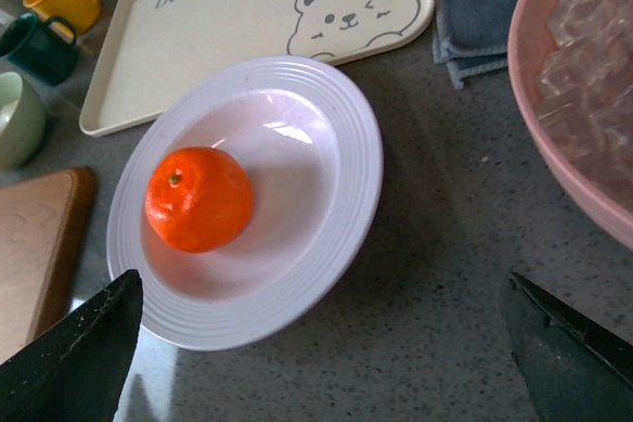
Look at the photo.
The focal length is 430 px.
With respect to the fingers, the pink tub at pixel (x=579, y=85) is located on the right.
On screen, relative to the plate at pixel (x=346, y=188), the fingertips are lower.
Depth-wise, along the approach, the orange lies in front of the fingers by 15.7 cm.
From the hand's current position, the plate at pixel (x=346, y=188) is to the right.
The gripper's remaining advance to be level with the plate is 15.1 cm.
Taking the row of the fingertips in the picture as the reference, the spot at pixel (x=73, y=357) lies below it.
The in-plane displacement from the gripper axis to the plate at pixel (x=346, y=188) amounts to 2.8 cm right and 6.2 cm down.
